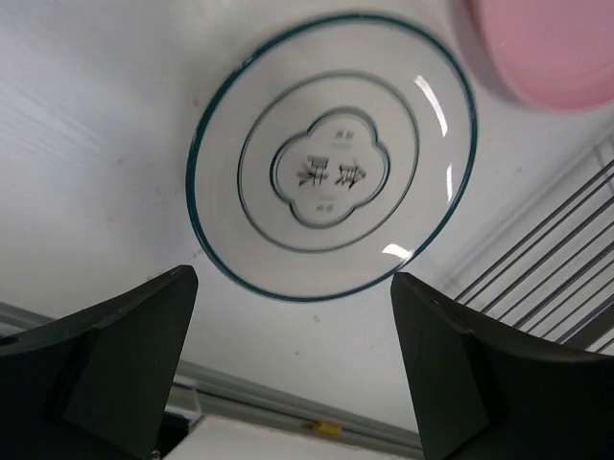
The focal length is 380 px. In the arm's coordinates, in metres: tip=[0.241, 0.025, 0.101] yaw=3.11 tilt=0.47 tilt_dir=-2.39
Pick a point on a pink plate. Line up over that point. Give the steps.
Pink plate: at (551, 47)
Going straight down, the gripper lands at: (248, 188)
Error right in the image: about 0.189 m
Error up in the image: about 0.070 m
Image right, in the arm's axes = (cos(yaw), sin(yaw)) = (cos(3.11), sin(3.11)) = (-1.000, 0.032)
Image up, in the arm's axes = (-sin(yaw), cos(yaw)) = (-0.032, -1.000)
Move = error right * image right + error up * image up = 0.189 * (-1.000, 0.032) + 0.070 * (-0.032, -1.000) = (-0.191, -0.064) m
Target = tip + move = (0.241, 0.025) + (-0.191, -0.064) = (0.050, -0.039) m
Length of the move = sqrt((-0.191)^2 + (-0.064)^2) = 0.201 m
Lined up before the move (within 0.02 m)? 0.201 >= 0.02, so no
